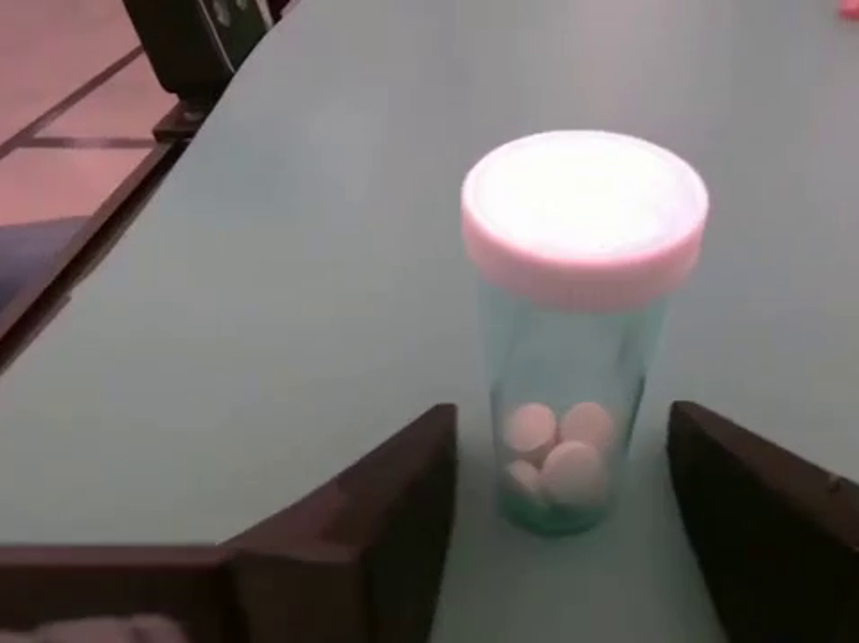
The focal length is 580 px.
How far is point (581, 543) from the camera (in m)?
0.093
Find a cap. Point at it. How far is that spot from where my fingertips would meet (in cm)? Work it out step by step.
Where the fingertips would meet: pixel (562, 424), depth: about 10.9 cm
Cap: pixel (584, 198), depth: about 7.1 cm
Forward = object depth - fingertip depth = 7.1 - 10.9 = -3.8 cm
Right of the fingertips: about -0.1 cm
Down from the fingertips: about -3.4 cm
Total distance = sqrt(forward^2 + right^2 + down^2) = sqrt((-3.8)^2 + (-0.1)^2 + (-3.4)^2) = 5.1 cm
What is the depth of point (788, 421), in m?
0.107
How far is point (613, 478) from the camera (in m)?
0.092
